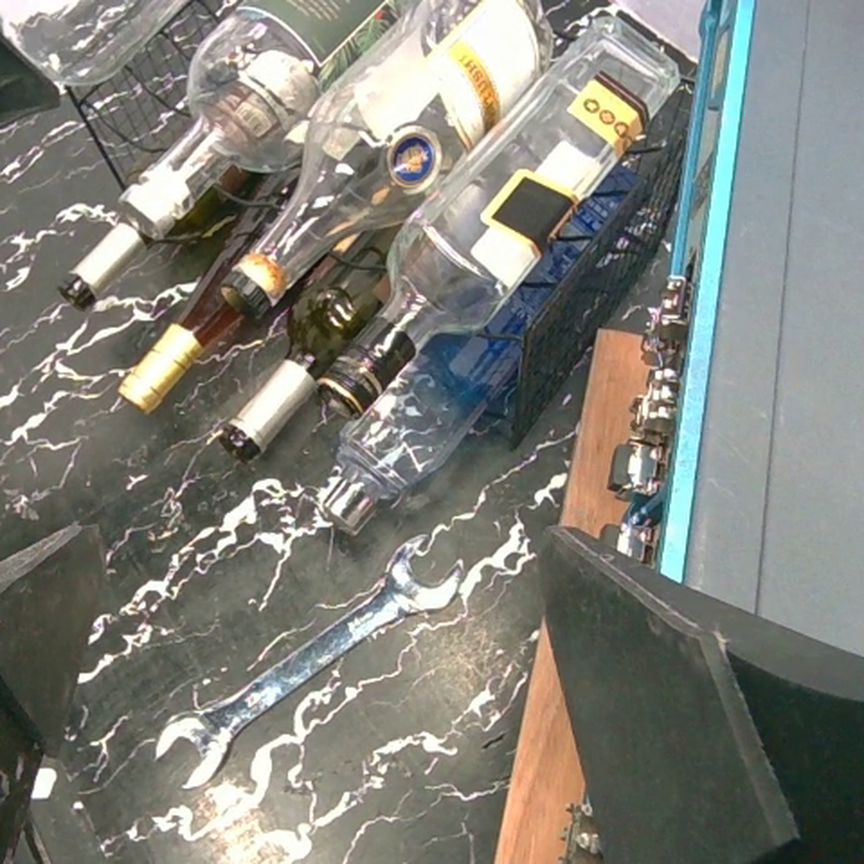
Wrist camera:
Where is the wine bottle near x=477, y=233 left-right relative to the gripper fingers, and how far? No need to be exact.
8 centimetres right

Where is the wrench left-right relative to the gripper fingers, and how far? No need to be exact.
7 centimetres left

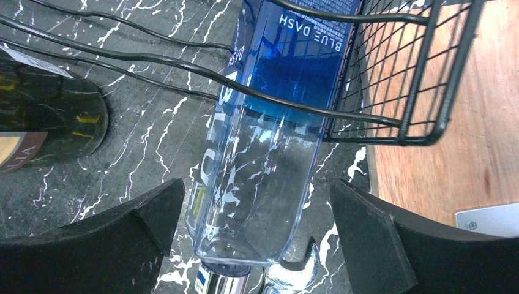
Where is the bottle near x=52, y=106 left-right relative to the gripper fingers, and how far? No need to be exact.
12 centimetres left

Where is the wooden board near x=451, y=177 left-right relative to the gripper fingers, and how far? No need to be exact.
16 centimetres right

